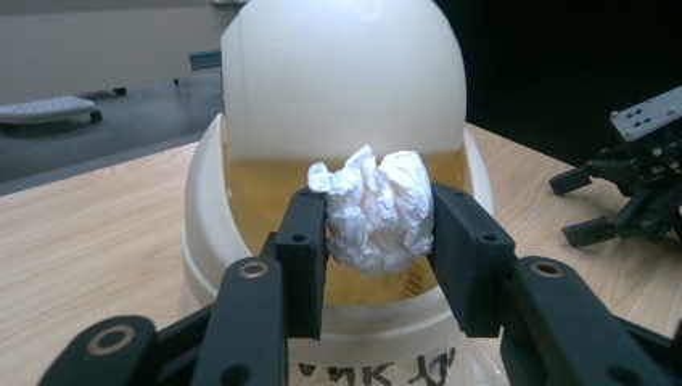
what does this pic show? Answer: A black gripper is holding a crumpled piece of white paper in front of an open white container on a table.
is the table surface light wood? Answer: Yes, the tabletop has a light wood look.
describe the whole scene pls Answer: Two dark gripper fingers pinch a crumpled white wad in front of a white bin with a rounded lid, which sits on a wood-look table. Part of another black gripper with a silvery metal plate is on the right. Behind the table there's a grey floor on the left and a very dark area on the right.
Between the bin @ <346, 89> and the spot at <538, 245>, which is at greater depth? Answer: spot at <538, 245>
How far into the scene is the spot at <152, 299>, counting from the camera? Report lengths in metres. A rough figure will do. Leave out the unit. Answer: 0.27
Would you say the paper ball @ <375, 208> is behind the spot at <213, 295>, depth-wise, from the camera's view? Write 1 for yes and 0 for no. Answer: 0
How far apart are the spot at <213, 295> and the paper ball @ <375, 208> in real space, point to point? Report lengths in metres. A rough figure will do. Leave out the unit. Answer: 0.06
